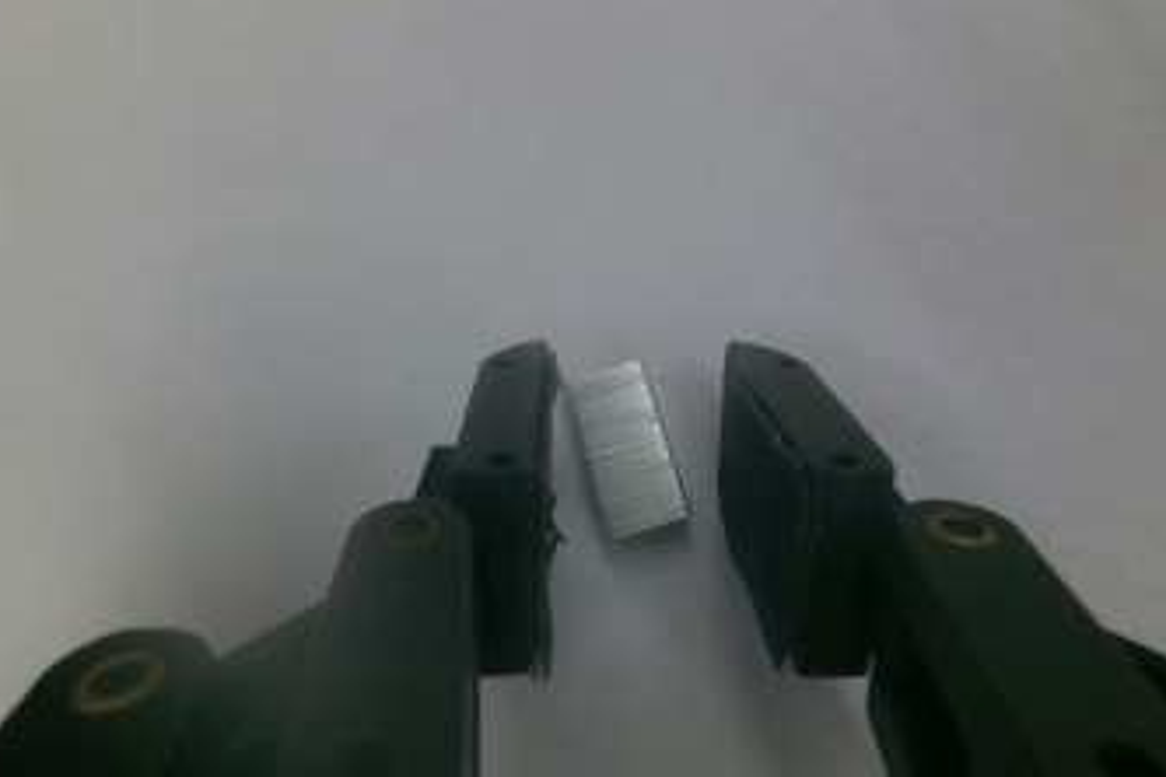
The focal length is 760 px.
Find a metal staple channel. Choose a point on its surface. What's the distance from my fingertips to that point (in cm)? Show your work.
Where the fingertips would meet: pixel (629, 400), depth ≈ 11.2 cm
Metal staple channel: pixel (625, 446), depth ≈ 11.1 cm
Forward = object depth − fingertip depth = 11.1 − 11.2 = -0.1 cm
Right of the fingertips ≈ -0.1 cm
Down from the fingertips ≈ 0.7 cm
Distance = √(forward² + right² + down²) = √((-0.1)² + (-0.1)² + 0.7²) = 0.7 cm
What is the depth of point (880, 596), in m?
0.070
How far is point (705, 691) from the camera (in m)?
0.108
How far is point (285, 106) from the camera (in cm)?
14.0
